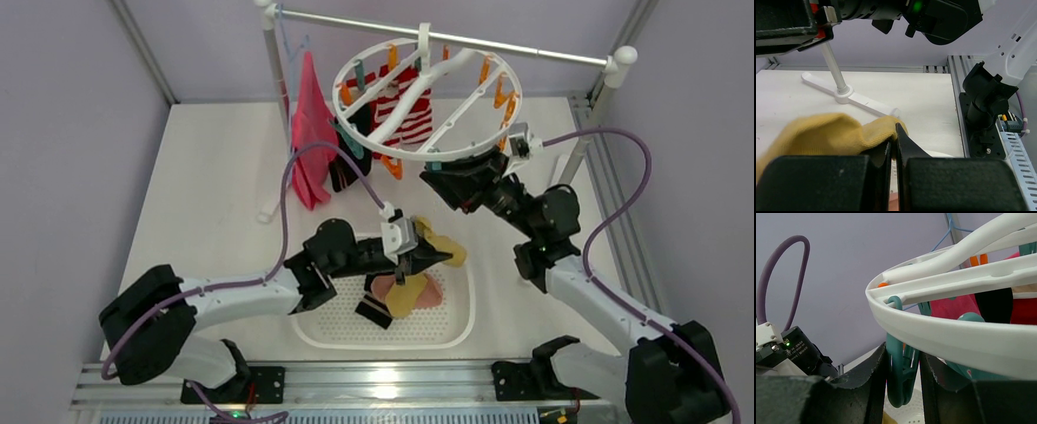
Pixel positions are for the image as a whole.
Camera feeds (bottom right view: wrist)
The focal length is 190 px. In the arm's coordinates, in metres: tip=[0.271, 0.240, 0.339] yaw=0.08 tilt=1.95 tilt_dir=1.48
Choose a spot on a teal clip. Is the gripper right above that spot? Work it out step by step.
Teal clip: pixel (901, 382)
Spot straight below the gripper: (903, 348)
Gap right in the image ≈ -0.005 m
Gap up in the image ≈ -0.028 m
Image right, in the arm's axes = (cos(yaw), sin(yaw)) = (cos(0.08), sin(0.08)) = (0.997, 0.080)
Image up, in the arm's axes = (-sin(yaw), cos(yaw)) = (-0.080, 0.997)
Move = gap right · image right + gap up · image up = -0.005 · (0.997, 0.080) + (-0.028) · (-0.080, 0.997) = (-0.003, -0.028) m
Goal = tip + move = (0.271, 0.240) + (-0.003, -0.028) = (0.268, 0.212) m
Length of the move = √((-0.003)² + (-0.028)²) = 0.028 m
Lined up (within 0.02 m)? 0.028 ≥ 0.02, so no
